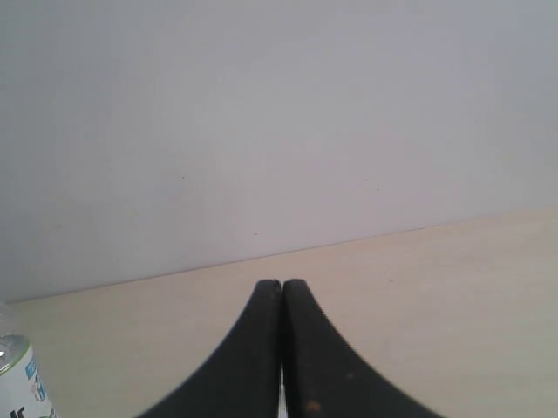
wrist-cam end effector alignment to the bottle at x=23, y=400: 19.0 centimeters to the left / 18.6 centimeters down.
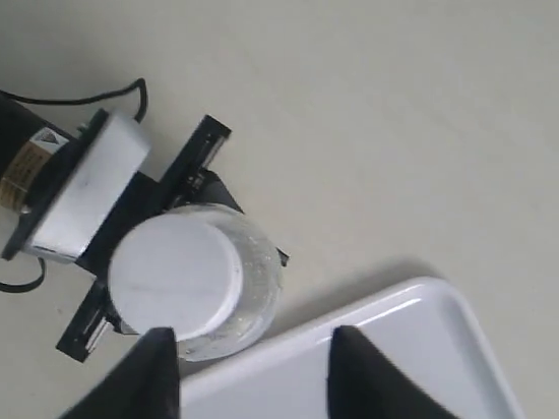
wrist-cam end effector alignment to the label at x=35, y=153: 11.6 centimeters to the left / 1.4 centimeters up.
